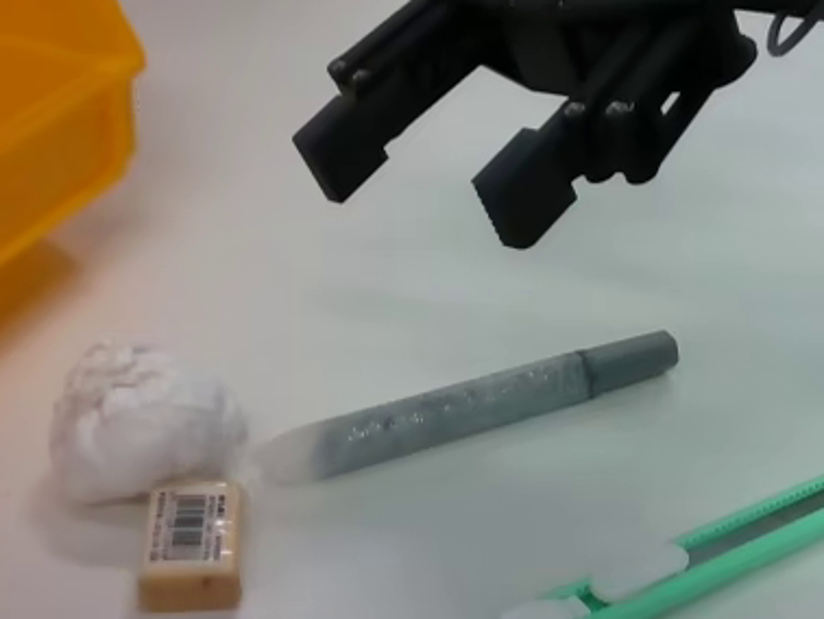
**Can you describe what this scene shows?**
A black two-fingered gripper hangs over a white surface. Below it are a gray pen-like object, a crumpled white ball, a small tan block with a barcode label, and part of a green tool with white pieces. Part of an orange-yellow container shows at the upper left.

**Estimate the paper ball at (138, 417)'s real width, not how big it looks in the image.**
Roughly 47 millimetres

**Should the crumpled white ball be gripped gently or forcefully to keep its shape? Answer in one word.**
Gently

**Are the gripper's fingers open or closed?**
Open, with nothing between them

